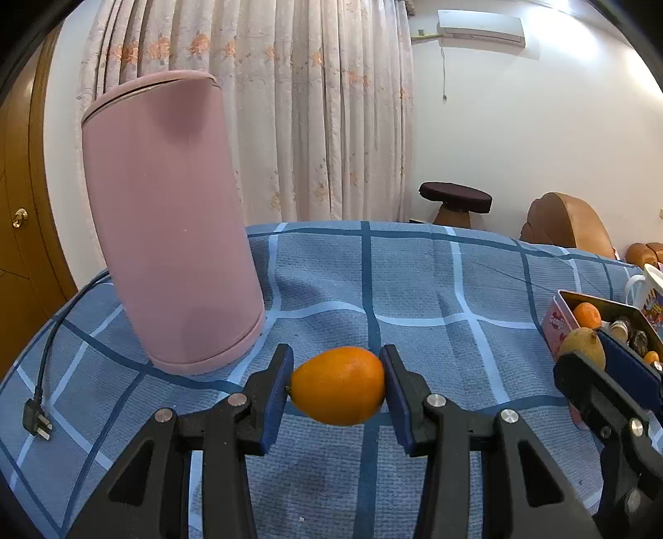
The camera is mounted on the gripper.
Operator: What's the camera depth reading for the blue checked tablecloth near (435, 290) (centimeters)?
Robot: around 25.6 centimeters
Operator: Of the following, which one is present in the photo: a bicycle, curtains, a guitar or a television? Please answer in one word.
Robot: Curtains
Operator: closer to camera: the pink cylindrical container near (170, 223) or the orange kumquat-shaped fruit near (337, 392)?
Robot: the orange kumquat-shaped fruit
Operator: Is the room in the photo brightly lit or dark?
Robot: The room is brightly lit.
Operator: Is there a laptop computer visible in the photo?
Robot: No, there is no laptop computer visible in the photo.
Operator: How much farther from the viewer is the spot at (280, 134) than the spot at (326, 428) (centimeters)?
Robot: around 85.1 centimeters
